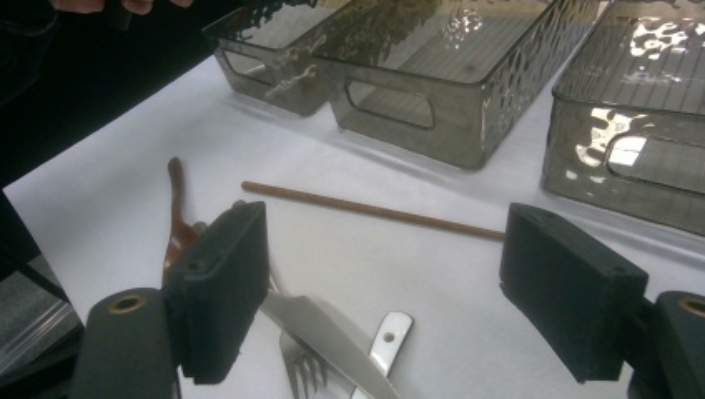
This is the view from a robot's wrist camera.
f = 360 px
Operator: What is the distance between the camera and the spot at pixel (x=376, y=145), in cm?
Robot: 32.3
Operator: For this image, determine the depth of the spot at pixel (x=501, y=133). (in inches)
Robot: 10.9
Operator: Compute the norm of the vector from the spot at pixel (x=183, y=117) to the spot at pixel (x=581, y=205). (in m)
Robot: 0.434
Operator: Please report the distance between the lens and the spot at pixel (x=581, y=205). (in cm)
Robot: 23.4
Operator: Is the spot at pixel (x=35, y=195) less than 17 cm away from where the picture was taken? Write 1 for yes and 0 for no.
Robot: 0
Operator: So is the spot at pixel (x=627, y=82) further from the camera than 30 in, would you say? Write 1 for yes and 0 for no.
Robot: 0
